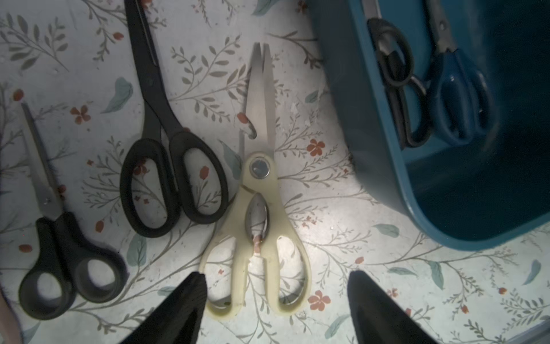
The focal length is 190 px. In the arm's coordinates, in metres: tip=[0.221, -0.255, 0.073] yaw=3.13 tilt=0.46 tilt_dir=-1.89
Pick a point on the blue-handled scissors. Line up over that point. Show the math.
Blue-handled scissors: at (461, 103)
Spot straight below the gripper: (264, 236)
Error right in the picture ≈ 0.157 m
Error up in the picture ≈ 0.099 m
Picture right, in the arm's axes = (cos(yaw), sin(yaw)) = (cos(3.13), sin(3.13)) = (-1.000, 0.012)
Picture up, in the arm's axes = (-sin(yaw), cos(yaw)) = (-0.012, -1.000)
Move = error right × picture right + error up × picture up = 0.157 × (-1.000, 0.012) + 0.099 × (-0.012, -1.000) = (-0.158, -0.097) m
Target = tip + move = (0.221, -0.255) + (-0.158, -0.097) = (0.063, -0.352) m
Distance to move = √((-0.158)² + (-0.097)²) = 0.185 m
Lined up before the move (within 0.02 m)? 0.185 ≥ 0.02, so no
